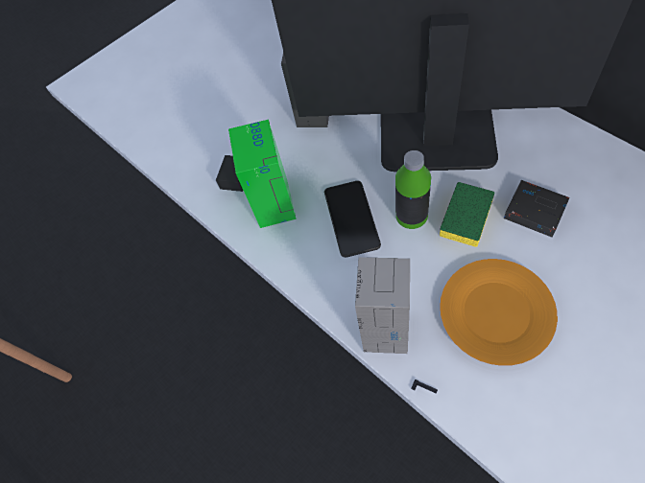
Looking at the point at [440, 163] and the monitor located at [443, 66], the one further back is the point at [440, 163].
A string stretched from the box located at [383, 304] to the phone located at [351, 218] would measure 30.7 cm.
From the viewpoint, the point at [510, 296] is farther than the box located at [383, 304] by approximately 17.5 cm.
